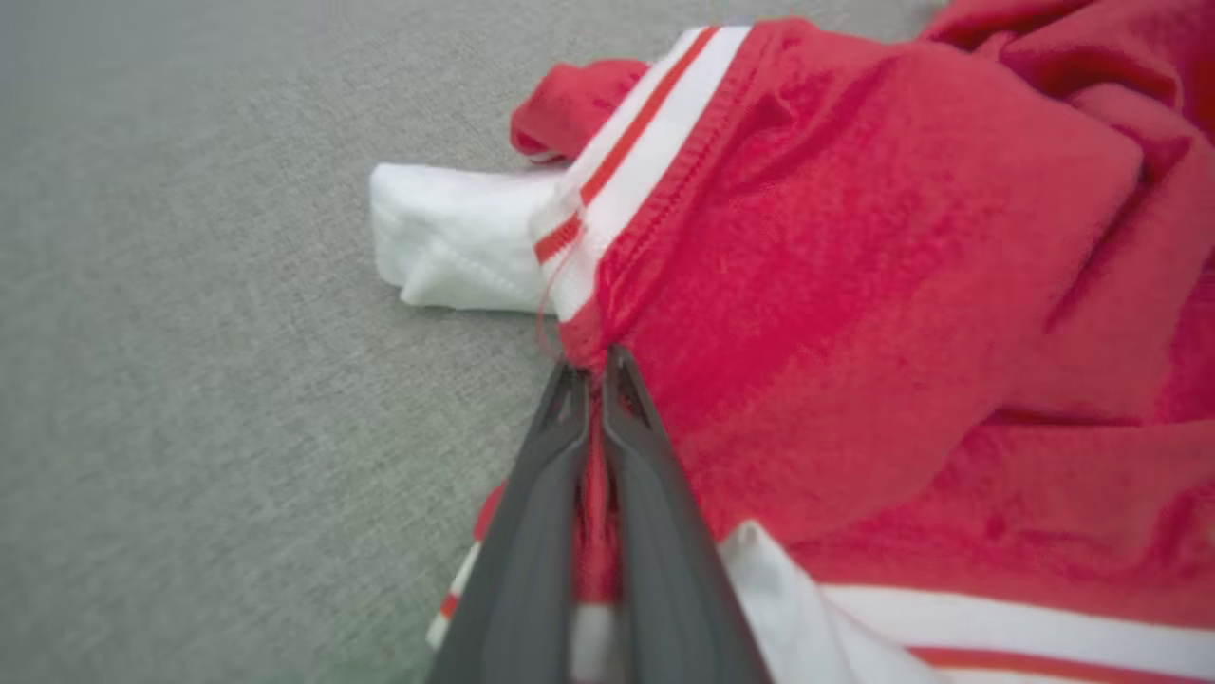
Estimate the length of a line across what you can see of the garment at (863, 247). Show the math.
True size ~ 11.8 cm
Endpoints: (863, 40), (863, 622)
Apparent size = 622 - 40 = 582 px
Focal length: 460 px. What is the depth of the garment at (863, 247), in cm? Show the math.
Distance from the camera = focal length * true size / apparent size = 460 * 11.8 / 582 = 9.3 cm
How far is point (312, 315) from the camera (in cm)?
11.0
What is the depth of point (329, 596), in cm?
8.3
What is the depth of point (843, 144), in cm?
9.6
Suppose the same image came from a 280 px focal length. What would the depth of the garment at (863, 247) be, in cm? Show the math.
Distance from the camera = focal length * true size / apparent size = 280 * 11.8 / 582 = 5.7 cm
